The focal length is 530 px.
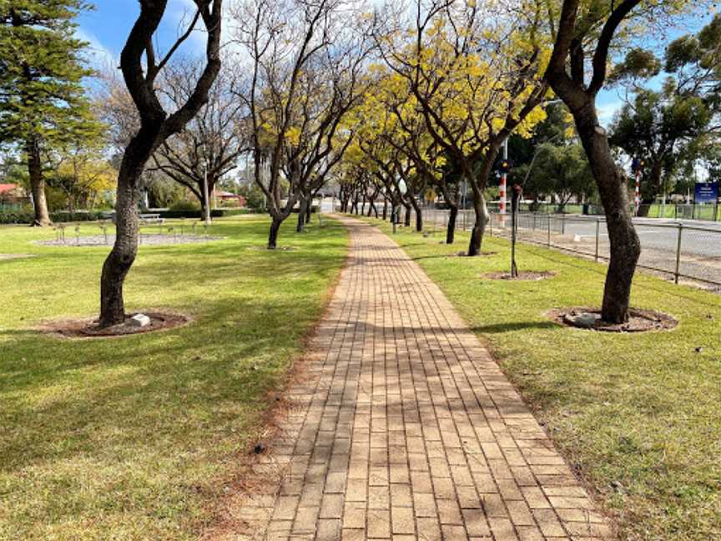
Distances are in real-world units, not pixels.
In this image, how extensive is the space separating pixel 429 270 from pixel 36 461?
10.6 meters

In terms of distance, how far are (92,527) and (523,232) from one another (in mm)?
24603

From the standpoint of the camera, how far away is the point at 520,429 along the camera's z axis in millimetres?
3941

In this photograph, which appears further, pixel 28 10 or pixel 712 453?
pixel 28 10

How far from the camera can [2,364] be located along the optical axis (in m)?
5.56

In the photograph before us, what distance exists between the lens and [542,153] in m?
57.6

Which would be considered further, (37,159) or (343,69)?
(37,159)

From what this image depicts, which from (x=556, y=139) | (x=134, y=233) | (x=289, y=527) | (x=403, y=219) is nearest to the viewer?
(x=289, y=527)

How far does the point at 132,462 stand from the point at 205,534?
1.00m

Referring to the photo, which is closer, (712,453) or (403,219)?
(712,453)

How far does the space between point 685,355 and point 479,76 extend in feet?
38.7

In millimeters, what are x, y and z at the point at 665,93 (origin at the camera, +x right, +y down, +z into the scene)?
(27225, -15754, 47688)

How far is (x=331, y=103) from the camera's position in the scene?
18500 mm

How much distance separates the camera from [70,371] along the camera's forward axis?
209 inches

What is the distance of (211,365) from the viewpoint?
552 centimetres

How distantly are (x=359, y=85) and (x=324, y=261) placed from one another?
7051 mm

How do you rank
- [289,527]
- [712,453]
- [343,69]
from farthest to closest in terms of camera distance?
[343,69], [712,453], [289,527]

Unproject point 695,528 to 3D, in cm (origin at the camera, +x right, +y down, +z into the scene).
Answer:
(169, 130, 270)

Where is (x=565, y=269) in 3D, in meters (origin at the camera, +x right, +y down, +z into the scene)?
(4.77, -0.03, 12.43)

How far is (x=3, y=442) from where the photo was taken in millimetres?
3762

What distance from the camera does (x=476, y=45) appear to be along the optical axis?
49.8ft

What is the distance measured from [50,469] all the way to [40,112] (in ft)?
117

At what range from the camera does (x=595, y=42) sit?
40.4 feet
